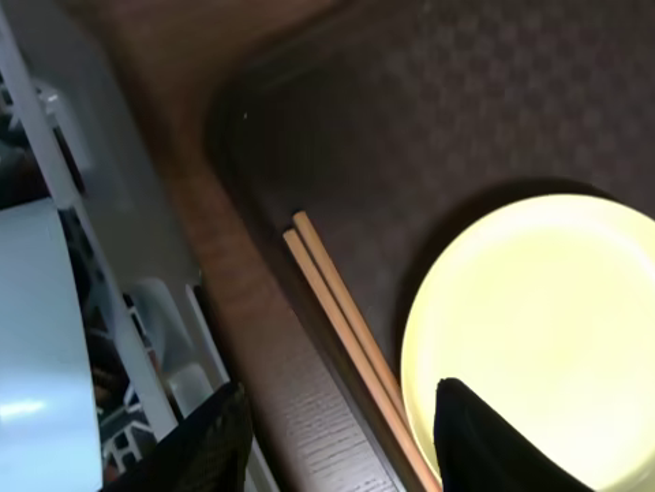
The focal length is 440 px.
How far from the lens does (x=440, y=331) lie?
0.25m

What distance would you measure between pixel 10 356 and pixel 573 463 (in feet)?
0.92

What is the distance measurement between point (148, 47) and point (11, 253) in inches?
6.69

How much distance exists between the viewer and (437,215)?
0.26 metres

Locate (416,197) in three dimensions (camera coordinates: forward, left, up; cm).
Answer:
(25.8, -5.2, 2.8)

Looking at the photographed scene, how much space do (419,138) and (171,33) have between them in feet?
0.52

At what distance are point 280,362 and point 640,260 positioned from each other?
21.8 centimetres

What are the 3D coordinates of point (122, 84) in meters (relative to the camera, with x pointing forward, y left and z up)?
(0.258, 0.120, 0.094)

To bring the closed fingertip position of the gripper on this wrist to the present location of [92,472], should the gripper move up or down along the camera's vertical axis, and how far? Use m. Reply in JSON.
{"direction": "down", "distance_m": 0.039}

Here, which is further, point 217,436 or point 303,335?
point 303,335

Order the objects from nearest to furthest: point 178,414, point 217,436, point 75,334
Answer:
point 217,436 < point 75,334 < point 178,414

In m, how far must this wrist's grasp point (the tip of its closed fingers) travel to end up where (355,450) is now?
0.17

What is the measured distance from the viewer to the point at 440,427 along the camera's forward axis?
2.83 inches

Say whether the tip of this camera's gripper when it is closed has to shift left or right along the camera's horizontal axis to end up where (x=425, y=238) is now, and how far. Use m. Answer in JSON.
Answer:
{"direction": "right", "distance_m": 0.056}

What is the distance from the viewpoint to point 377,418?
0.816 ft

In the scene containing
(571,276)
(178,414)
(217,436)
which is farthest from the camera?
(571,276)

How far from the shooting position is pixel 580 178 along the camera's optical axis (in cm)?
26.2

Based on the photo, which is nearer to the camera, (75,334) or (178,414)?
(75,334)

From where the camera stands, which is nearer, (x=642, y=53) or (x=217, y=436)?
(x=217, y=436)

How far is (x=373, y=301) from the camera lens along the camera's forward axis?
0.25 meters

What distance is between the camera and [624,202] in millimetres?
262

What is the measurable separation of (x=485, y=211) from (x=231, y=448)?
21.7cm

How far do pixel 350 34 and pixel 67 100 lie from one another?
0.16 meters

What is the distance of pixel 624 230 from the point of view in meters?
0.25

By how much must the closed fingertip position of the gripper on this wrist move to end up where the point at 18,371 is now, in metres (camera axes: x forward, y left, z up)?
(0.033, 0.090, -0.002)

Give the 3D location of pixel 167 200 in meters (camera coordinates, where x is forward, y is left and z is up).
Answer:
(0.252, 0.091, 0.026)

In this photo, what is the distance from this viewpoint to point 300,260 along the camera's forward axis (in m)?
0.25
